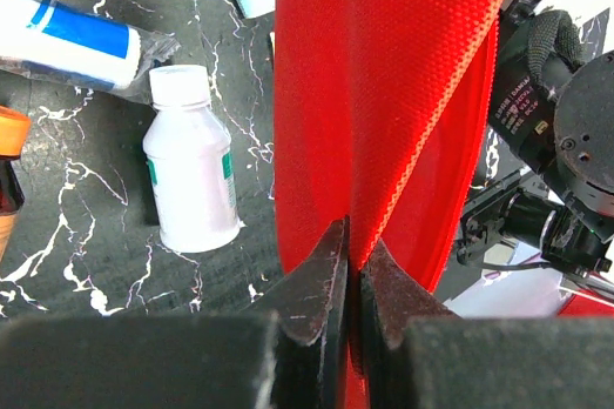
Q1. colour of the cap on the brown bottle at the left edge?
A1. orange

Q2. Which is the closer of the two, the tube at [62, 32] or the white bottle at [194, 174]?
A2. That's the tube.

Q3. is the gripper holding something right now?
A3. Yes, the gripper jaws are closed on a piece of flexible material.

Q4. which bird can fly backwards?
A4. hummingbird

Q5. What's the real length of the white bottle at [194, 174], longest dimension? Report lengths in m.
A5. My estimate is 0.102 metres.

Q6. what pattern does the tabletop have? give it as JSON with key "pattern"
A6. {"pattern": "marble veining"}

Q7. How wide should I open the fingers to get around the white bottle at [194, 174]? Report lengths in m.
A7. It's about 0.043 metres across.

